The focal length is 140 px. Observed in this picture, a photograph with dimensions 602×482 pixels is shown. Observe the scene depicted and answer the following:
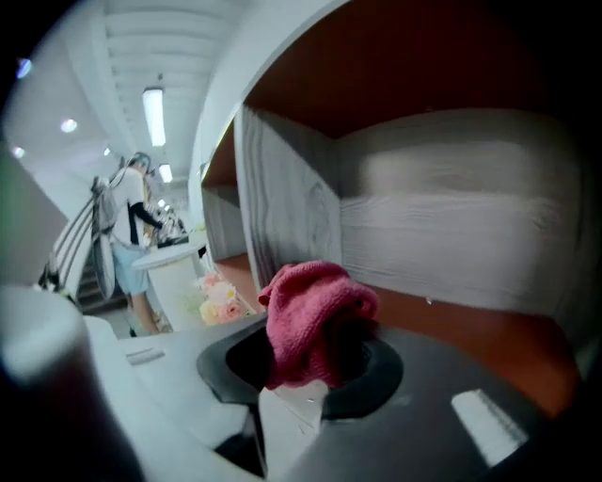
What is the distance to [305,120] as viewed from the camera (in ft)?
0.40

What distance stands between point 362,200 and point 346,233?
0.05 m

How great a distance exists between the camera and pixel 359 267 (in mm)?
190

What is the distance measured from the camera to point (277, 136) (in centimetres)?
11.3

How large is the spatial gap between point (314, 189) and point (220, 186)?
320mm

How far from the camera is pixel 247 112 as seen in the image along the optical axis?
9.0 cm

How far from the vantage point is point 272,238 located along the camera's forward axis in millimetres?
126

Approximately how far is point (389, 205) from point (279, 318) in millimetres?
157

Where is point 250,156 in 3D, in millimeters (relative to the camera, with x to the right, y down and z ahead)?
(-41, -67, 101)

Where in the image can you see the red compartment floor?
(488, 329)

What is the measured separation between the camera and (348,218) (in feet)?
0.62

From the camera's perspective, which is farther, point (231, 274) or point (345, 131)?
point (231, 274)

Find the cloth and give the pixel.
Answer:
(311,314)

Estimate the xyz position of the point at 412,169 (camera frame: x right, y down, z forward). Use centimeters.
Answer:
(11.5, -7.3, 11.6)

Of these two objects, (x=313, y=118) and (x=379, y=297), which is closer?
(x=313, y=118)

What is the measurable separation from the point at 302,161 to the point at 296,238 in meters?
0.08

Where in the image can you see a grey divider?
[282,217]

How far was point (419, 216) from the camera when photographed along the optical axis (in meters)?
0.12

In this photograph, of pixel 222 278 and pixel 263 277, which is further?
pixel 222 278

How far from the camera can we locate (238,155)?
0.10m
